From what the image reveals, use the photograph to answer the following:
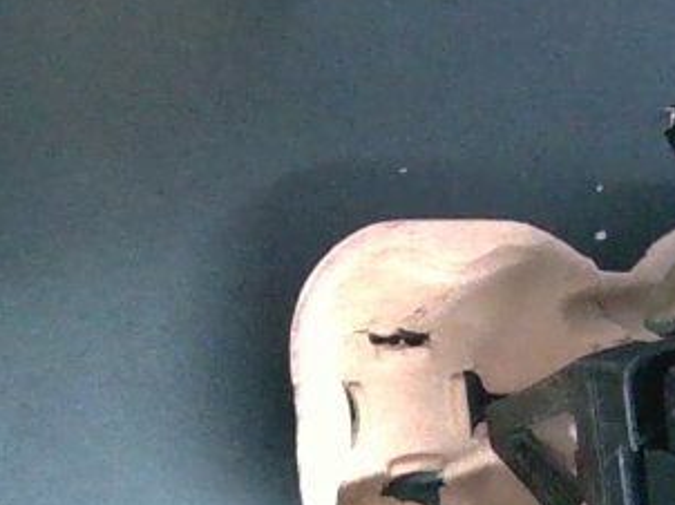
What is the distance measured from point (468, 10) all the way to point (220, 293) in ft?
0.45

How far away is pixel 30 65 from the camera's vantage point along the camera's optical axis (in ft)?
0.83

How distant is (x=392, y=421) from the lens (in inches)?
10.79

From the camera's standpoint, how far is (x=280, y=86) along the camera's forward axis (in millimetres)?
285

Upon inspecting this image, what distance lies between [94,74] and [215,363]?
0.09 meters

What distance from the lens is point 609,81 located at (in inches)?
13.34

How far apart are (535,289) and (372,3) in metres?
0.11

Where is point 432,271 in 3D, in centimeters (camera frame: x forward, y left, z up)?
(24.8, -2.6, -0.6)

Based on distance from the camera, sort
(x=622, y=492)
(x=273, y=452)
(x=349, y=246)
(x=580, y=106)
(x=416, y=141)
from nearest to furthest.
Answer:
(x=622, y=492) → (x=349, y=246) → (x=273, y=452) → (x=416, y=141) → (x=580, y=106)

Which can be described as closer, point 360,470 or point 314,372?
point 314,372

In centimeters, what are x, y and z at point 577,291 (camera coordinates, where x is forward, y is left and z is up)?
(25.9, -6.8, -1.2)

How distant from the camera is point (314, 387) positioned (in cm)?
21.9

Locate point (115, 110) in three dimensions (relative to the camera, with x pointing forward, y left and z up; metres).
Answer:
(0.262, 0.067, 0.043)

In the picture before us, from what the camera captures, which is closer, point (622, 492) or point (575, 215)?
point (622, 492)

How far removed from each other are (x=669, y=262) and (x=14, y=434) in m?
0.19

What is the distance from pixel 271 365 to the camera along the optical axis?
0.27 meters

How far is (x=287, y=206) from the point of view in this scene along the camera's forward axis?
27.9cm

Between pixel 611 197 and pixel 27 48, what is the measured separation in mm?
208

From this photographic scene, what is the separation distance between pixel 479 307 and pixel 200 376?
8.5 centimetres

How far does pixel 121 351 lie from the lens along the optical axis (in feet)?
0.82

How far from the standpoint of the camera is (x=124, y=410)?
0.25 m

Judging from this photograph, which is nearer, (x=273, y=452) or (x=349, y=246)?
(x=349, y=246)

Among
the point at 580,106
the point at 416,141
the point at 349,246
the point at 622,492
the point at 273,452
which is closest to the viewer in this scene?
the point at 622,492
